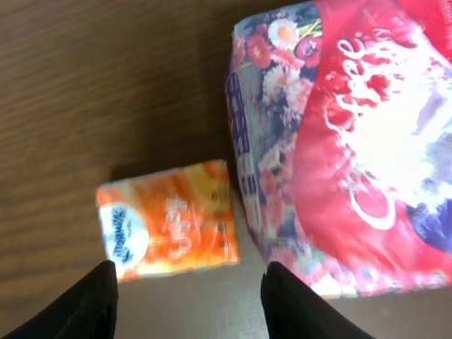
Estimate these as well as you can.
Query: Can I get the width of the orange packet at (169, 235)? A rough figure will do. Use a full sentence.
Result: Edge to edge, the orange packet at (169, 235) spans 7 cm.
Query: Estimate how far from the lens the orange packet at (169, 235) is. A rough figure will do. Use a full sentence.
Result: The orange packet at (169, 235) is at a depth of 16 cm.
